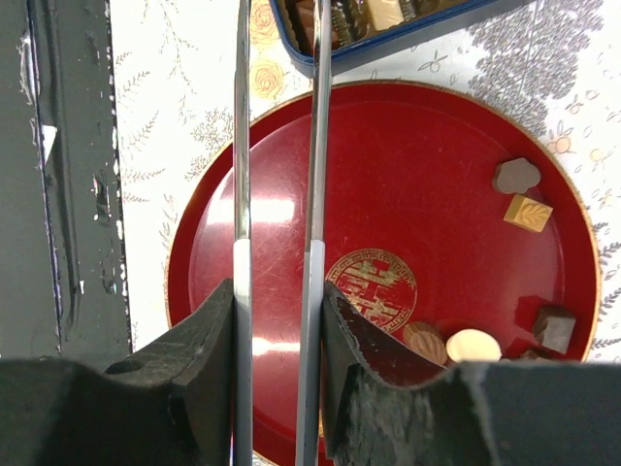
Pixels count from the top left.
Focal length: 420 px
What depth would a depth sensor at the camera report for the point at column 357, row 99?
296 millimeters

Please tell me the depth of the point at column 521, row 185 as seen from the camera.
291 millimeters

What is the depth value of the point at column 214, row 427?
78 millimeters

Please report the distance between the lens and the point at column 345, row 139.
305 millimeters

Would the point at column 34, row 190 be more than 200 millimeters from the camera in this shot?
yes

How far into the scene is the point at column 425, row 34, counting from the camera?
275 millimeters

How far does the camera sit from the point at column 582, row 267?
297 millimeters

